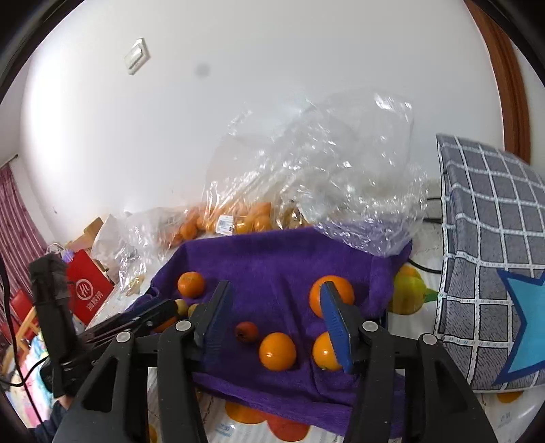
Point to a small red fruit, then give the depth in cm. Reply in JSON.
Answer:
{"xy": [247, 331], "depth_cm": 18.8}

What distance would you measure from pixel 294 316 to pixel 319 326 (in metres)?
0.03

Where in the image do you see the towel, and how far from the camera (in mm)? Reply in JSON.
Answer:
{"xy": [273, 259], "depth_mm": 293}

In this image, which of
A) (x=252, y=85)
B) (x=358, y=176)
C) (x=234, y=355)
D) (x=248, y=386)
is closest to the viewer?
(x=248, y=386)

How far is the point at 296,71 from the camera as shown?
30.1 centimetres

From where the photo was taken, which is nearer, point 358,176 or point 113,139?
point 358,176

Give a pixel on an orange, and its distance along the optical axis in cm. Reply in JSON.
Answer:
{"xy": [278, 351], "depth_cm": 15.3}

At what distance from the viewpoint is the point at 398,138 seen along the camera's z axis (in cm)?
16.6

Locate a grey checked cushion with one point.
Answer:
[491,245]

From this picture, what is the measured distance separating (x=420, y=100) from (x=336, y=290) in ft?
1.28

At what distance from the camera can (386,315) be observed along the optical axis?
0.457ft

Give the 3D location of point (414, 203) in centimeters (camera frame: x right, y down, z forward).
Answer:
(14.9, -3.1, 19.0)

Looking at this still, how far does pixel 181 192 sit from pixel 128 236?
22.4 cm

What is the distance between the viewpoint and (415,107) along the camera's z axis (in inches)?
10.72

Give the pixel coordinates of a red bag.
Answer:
(87, 290)

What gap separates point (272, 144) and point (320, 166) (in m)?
0.12

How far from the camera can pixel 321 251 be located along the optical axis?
0.836 feet

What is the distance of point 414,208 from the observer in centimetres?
18.9

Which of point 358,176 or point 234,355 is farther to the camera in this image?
point 358,176

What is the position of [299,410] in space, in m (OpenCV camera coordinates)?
(0.015, 0.117, 0.101)

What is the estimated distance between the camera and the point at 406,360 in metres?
0.06

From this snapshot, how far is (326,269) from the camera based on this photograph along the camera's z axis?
0.24m
